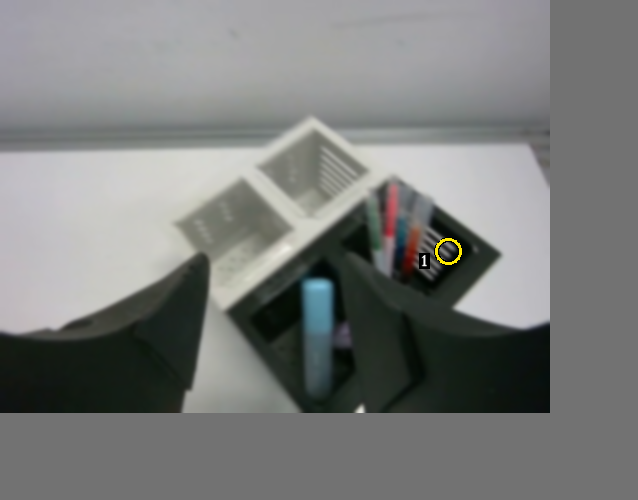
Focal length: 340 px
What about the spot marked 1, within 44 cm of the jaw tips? yes
